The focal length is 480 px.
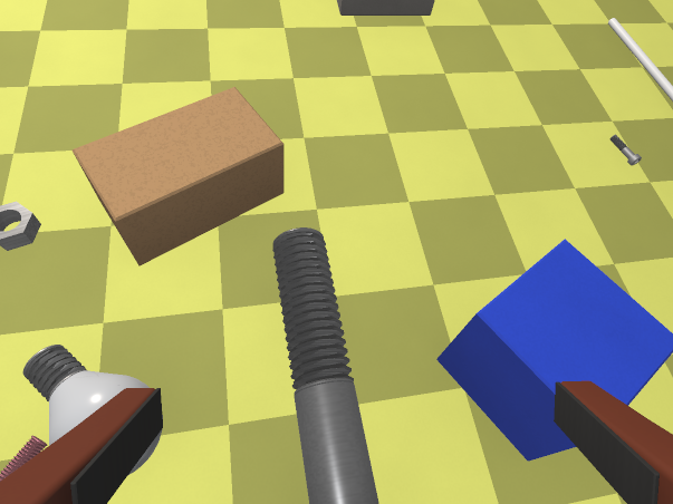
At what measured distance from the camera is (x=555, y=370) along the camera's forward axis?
0.14 metres

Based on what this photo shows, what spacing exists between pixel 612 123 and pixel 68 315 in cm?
28.5

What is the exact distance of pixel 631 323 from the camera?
0.489 feet

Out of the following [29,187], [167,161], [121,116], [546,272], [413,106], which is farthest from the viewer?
[413,106]

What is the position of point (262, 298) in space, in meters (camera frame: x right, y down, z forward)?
(-0.029, 0.019, 0.192)

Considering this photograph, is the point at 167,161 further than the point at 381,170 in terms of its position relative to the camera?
No

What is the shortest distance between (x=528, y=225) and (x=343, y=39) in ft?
0.50

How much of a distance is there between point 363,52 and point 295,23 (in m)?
0.04

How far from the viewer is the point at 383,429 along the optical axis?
0.17 metres

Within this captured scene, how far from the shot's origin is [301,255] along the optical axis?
0.549 feet

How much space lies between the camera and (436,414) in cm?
17.6

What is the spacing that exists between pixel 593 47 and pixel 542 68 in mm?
47

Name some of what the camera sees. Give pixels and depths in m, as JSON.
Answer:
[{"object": "bolt", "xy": [323, 380], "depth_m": 0.144}, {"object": "cube", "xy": [553, 345], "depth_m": 0.143}, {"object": "box", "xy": [184, 172], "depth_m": 0.178}, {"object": "nut", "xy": [8, 217], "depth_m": 0.196}]

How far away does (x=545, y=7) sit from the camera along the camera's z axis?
31.8cm

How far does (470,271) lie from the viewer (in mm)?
208

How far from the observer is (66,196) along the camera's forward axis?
0.681 feet

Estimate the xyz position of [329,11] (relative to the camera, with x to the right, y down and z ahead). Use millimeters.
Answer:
(-4, -148, 292)

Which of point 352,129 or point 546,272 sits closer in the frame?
point 546,272
